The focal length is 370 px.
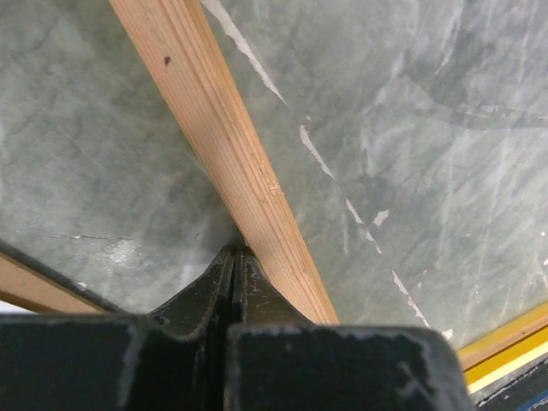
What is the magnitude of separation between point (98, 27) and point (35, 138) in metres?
0.04

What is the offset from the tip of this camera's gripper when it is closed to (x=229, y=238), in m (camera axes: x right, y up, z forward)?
(-0.003, 0.005, -0.001)

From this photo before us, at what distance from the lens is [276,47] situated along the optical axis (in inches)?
4.59

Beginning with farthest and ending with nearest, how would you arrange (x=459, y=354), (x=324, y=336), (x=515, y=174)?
(x=459, y=354)
(x=515, y=174)
(x=324, y=336)

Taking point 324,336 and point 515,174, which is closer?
point 324,336

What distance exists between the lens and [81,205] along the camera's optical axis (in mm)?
120

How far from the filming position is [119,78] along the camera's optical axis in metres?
0.10

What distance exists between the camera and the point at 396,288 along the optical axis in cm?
20.1

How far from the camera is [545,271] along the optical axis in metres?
0.24

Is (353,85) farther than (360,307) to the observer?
No

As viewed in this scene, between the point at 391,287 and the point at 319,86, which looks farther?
the point at 391,287

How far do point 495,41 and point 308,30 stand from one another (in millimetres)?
77

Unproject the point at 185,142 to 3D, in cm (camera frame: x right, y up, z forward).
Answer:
(-3.0, 2.1, 12.2)

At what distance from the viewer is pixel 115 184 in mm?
120

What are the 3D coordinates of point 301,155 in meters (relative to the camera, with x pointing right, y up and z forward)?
(0.010, 0.019, 0.140)

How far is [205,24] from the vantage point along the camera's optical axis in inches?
3.98

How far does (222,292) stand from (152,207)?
52mm

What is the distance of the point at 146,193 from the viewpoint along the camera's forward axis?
12.6 centimetres

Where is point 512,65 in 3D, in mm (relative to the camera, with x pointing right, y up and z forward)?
(95, 56, 152)

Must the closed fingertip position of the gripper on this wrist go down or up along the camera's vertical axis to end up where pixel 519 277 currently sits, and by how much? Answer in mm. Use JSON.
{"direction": "down", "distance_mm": 27}

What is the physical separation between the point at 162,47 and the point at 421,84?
3.79 inches

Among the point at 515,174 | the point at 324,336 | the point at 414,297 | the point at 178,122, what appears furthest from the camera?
the point at 414,297

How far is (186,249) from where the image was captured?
0.14 m

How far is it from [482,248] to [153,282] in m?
0.17

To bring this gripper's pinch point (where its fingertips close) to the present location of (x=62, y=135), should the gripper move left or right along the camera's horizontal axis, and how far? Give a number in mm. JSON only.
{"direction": "left", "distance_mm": 49}

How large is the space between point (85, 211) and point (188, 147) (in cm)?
4.2

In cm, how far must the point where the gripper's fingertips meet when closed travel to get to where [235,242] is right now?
0.4
